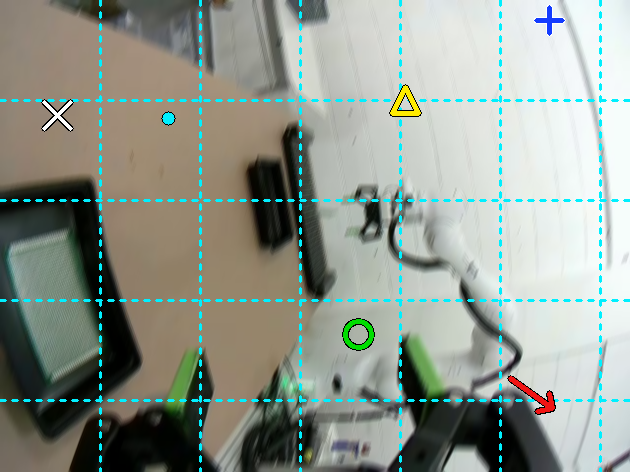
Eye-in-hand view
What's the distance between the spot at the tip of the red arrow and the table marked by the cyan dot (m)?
2.8
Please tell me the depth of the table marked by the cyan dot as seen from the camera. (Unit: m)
0.4
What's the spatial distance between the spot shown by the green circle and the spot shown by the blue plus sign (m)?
2.4
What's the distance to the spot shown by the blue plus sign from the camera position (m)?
1.6
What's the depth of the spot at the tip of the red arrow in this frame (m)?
2.0
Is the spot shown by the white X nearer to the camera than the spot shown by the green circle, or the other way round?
spot shown by the white X
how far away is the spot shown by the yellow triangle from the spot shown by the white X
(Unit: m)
1.9
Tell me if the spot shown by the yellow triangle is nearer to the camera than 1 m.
Nope.
